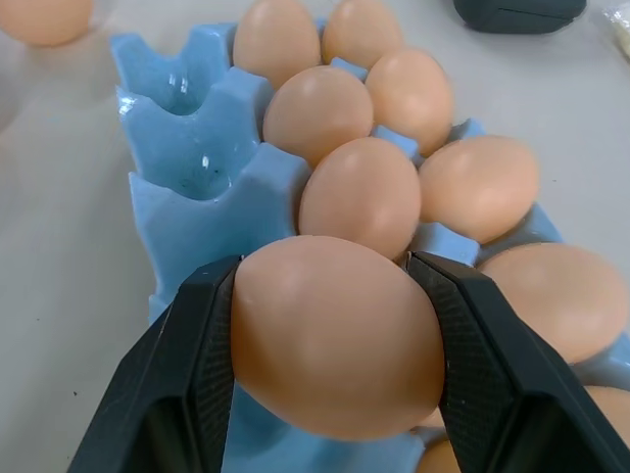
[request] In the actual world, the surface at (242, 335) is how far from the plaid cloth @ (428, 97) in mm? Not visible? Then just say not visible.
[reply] not visible
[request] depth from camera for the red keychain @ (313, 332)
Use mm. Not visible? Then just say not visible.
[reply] not visible
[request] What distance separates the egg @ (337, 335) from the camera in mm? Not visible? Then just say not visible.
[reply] 76 mm
